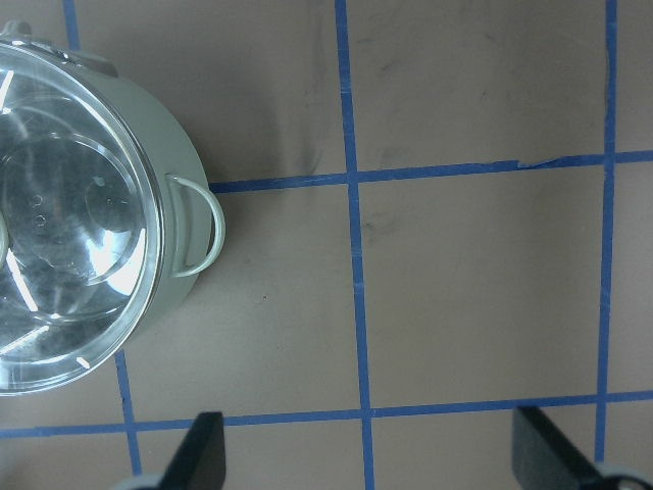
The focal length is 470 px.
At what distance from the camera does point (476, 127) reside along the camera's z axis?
42.8 centimetres

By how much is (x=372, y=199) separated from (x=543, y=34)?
0.207 meters

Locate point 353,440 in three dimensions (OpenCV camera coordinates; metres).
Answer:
(0.021, 0.204, 0.483)

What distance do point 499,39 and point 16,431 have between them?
0.612 metres

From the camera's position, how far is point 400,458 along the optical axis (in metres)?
0.486

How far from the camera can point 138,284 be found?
32.1 centimetres

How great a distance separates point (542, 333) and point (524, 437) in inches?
14.35

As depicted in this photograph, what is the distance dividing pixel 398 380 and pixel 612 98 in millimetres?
329

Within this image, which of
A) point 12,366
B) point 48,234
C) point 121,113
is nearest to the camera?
point 121,113

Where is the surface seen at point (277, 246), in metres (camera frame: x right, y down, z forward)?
(-0.053, 0.004, 0.450)

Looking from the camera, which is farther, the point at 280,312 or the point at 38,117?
the point at 280,312

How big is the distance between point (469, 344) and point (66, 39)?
47.1 centimetres

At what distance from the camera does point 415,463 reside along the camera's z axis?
0.486 m

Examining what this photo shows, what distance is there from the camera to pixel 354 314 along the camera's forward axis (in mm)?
460

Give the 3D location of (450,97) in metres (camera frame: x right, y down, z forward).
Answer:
(0.106, -0.130, 0.424)

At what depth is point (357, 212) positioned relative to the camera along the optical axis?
1.454 feet

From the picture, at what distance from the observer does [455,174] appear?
436mm

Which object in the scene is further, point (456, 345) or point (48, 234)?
point (456, 345)

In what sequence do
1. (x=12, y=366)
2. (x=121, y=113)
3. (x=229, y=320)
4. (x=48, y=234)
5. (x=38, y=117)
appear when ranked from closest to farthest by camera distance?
(x=121, y=113), (x=12, y=366), (x=38, y=117), (x=48, y=234), (x=229, y=320)

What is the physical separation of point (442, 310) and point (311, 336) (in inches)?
5.12

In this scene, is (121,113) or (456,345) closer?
(121,113)

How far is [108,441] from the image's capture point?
489mm

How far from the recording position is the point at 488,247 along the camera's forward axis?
0.446 meters
